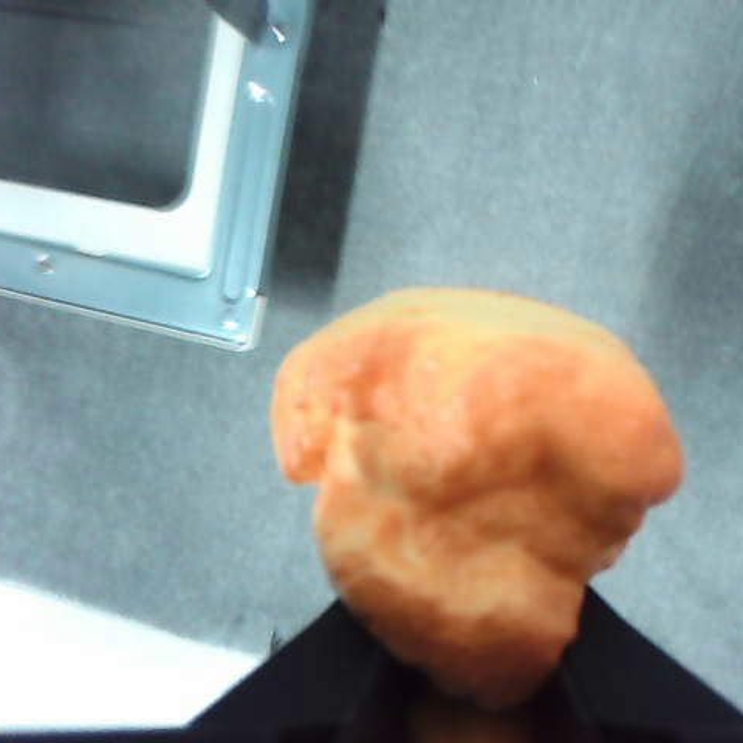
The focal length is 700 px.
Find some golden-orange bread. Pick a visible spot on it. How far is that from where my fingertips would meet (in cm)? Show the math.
Where the fingertips would meet: pixel (470, 537), depth ≈ 12.3 cm
Golden-orange bread: pixel (474, 482), depth ≈ 7.3 cm
Forward = object depth - fingertip depth = 7.3 - 12.3 = -5.0 cm
Right of the fingertips ≈ 0.0 cm
Down from the fingertips ≈ -1.8 cm
Total distance = sqrt(forward^2 + right^2 + down^2) = sqrt((-5.0)^2 + 0.0^2 + (-1.8)^2) = 5.3 cm
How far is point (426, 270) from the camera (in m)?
0.269
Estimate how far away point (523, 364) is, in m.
0.077
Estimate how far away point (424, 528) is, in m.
0.075
